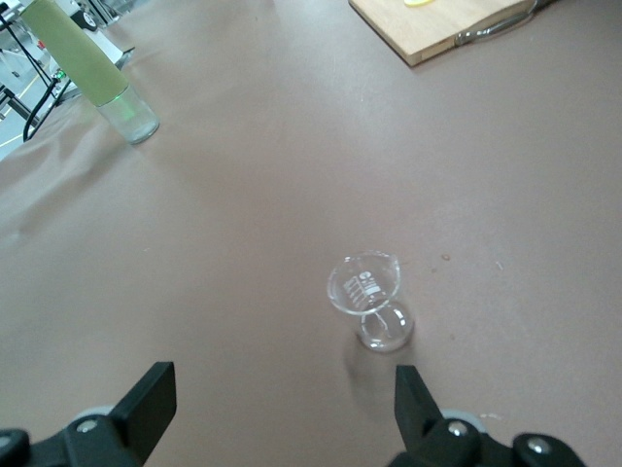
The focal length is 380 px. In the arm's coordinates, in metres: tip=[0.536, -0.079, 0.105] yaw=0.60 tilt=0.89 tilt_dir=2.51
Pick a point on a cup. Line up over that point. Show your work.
Cup: at (383, 310)
Where the gripper would land: (361, 430)
Offset right in the picture ≈ 0.026 m
Offset up in the picture ≈ 0.082 m
Picture right, in the arm's axes = (cos(yaw), sin(yaw)) = (cos(0.60), sin(0.60)) = (0.825, 0.565)
Picture up, in the arm's axes = (-sin(yaw), cos(yaw)) = (-0.565, 0.825)
Move = offset right × picture right + offset up × picture up = 0.026 × (0.825, 0.565) + 0.082 × (-0.565, 0.825) = (-0.025, 0.082) m
Target = tip + move = (0.536, -0.079) + (-0.025, 0.082) = (0.511, 0.003) m
Length of the move = √((-0.025)² + 0.082²) = 0.086 m
Lined up before the move (within 0.02 m)? 0.086 ≥ 0.02, so no
